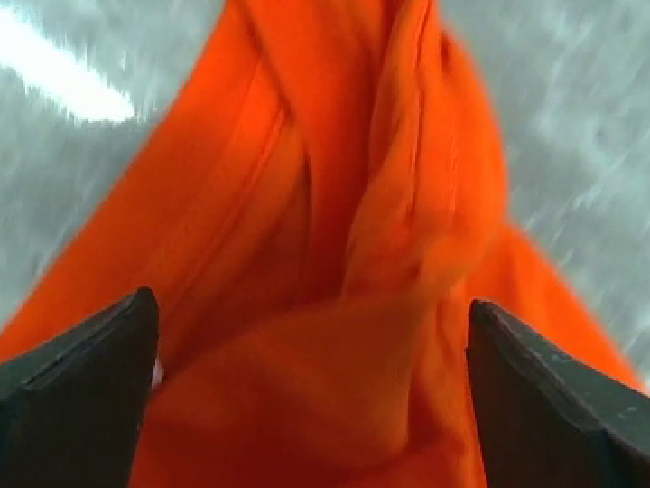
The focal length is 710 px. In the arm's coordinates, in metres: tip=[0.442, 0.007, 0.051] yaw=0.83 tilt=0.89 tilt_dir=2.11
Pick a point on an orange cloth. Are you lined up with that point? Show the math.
Orange cloth: at (311, 206)
Going straight down, the gripper lands at: (297, 306)
Gap right in the picture ~ 0.008 m
Gap up in the picture ~ 0.022 m
Picture right, in the arm's axes = (cos(yaw), sin(yaw)) = (cos(0.83), sin(0.83)) = (0.675, 0.738)
Picture up, in the arm's axes = (-sin(yaw), cos(yaw)) = (-0.738, 0.675)
Move = gap right * picture right + gap up * picture up = 0.008 * (0.675, 0.738) + 0.022 * (-0.738, 0.675) = (-0.011, 0.021) m
New position = tip + move = (0.442, 0.007) + (-0.011, 0.021) = (0.431, 0.028) m
Distance to move = sqrt((-0.011)**2 + 0.021**2) = 0.024 m
Lined up (within 0.02 m)? 0.024 >= 0.02, so no
